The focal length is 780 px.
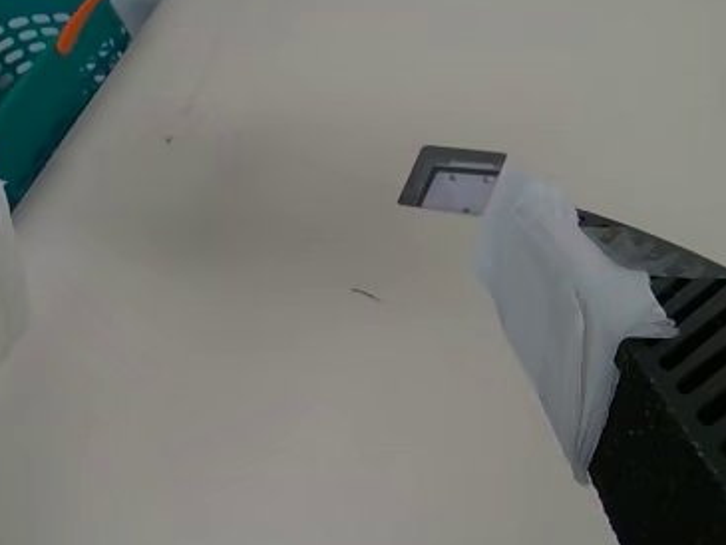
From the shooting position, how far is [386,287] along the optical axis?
500 millimetres

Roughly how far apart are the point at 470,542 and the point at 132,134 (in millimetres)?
454

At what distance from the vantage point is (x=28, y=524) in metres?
0.497

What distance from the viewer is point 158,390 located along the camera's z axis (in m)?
0.518

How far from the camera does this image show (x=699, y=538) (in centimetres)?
7.5

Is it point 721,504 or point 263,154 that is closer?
point 721,504

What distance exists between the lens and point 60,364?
56.0 centimetres

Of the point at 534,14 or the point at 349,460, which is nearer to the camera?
the point at 349,460

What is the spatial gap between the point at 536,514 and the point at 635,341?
339 mm

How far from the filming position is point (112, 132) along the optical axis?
2.249 ft

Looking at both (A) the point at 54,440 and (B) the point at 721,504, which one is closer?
(B) the point at 721,504

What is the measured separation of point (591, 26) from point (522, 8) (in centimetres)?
5.8

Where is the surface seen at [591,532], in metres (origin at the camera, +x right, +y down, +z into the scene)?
(0.109, 0.124, 0.389)

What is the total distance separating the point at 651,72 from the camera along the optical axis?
1.684ft

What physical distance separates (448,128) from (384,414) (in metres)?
0.210

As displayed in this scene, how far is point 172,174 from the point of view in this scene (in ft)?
2.056

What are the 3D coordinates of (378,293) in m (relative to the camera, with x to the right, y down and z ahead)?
(0.009, 0.013, 0.499)

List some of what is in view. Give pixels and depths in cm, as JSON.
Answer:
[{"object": "teal basket", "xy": [58, 122], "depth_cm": 70.7}]
